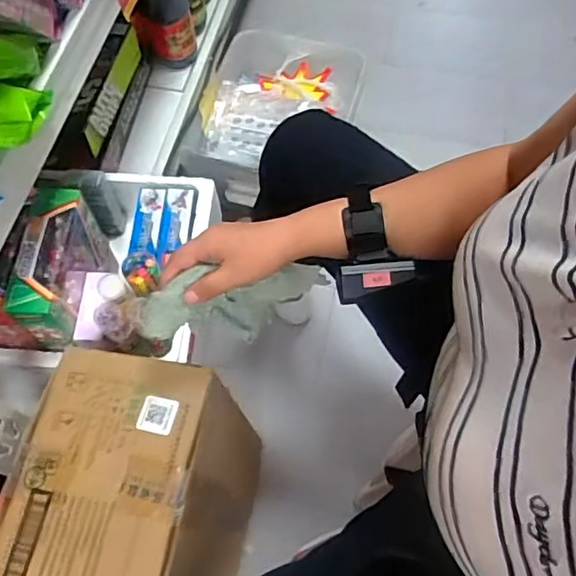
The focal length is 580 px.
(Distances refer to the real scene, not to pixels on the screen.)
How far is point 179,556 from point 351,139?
51.4 cm

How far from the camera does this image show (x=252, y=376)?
103.9 cm

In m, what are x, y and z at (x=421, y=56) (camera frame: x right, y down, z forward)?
(0.295, -0.509, 1.269)

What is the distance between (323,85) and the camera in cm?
110.5

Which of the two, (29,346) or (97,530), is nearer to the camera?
(97,530)

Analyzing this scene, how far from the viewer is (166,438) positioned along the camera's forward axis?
0.619m

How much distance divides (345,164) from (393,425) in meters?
0.494

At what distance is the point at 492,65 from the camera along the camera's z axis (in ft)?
4.099

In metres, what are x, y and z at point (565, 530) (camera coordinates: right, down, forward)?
(0.118, 0.103, 0.246)

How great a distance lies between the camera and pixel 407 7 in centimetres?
132.4

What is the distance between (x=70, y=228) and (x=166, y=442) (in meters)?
0.332

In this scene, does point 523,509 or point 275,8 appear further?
point 275,8

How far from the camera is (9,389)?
876 mm

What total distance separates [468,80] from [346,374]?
2.274ft

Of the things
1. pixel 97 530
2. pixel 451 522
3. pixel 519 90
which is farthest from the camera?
pixel 519 90

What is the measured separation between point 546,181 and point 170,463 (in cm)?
46.0

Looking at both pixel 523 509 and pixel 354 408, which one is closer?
pixel 523 509

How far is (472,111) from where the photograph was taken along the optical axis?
48.53 inches

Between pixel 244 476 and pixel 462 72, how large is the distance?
0.945m

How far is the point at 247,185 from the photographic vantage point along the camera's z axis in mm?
1024

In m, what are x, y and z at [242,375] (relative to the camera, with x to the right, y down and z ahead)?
(-0.082, 0.157, 1.037)

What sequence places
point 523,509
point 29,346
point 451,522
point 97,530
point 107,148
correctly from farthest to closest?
1. point 107,148
2. point 29,346
3. point 97,530
4. point 451,522
5. point 523,509

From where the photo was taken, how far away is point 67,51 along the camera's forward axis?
66.6 cm
